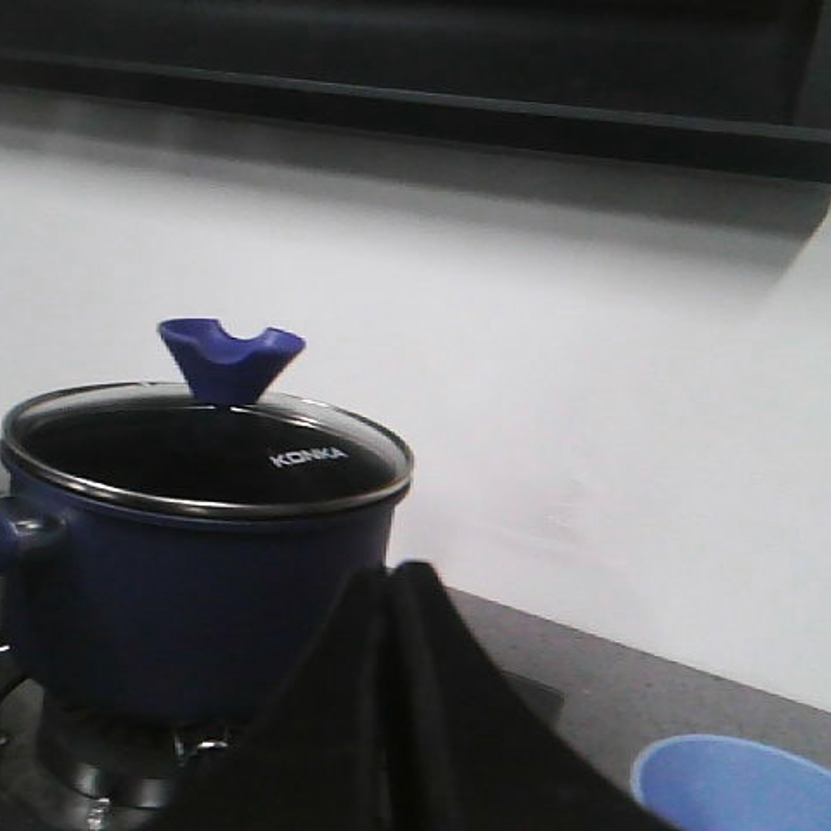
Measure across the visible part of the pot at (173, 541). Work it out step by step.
True size ≈ 15.6 cm
Edges: (7, 638), (267, 329)
Size in pixels = sqrt((267 - 7)^2 + (638 - 329)^2) = 404 px
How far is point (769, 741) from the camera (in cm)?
48.8
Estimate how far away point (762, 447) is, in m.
0.520
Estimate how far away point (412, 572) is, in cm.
10.6
